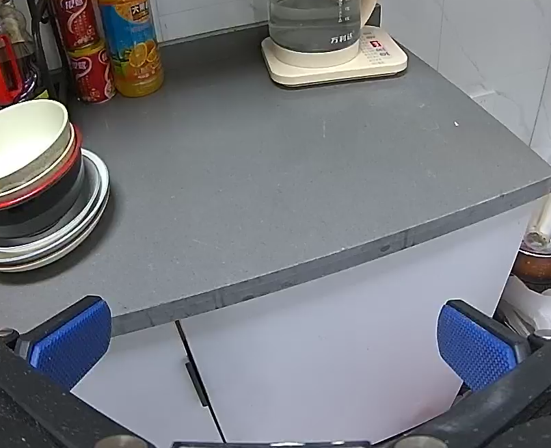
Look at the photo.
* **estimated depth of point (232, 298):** 51.6cm
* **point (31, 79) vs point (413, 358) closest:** point (31, 79)
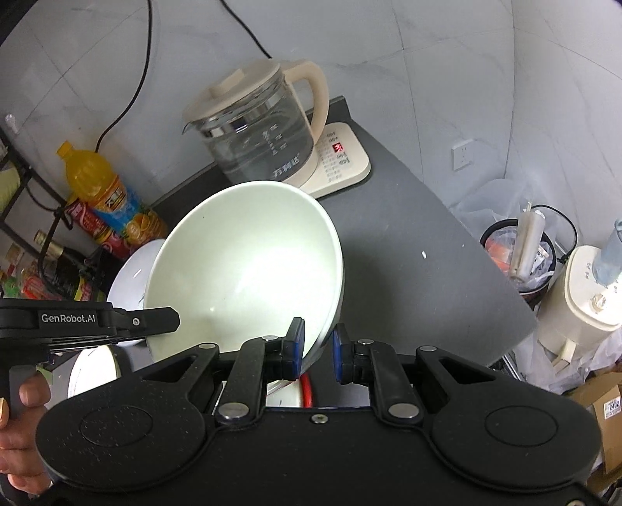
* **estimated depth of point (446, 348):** 25.6cm
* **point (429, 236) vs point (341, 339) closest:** point (341, 339)
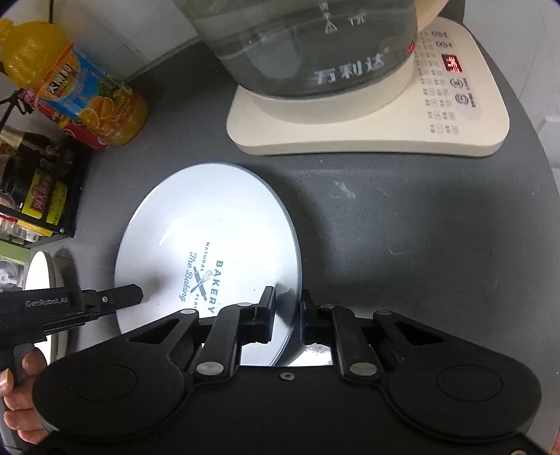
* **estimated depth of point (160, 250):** 19.0cm
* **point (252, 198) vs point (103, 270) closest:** point (252, 198)
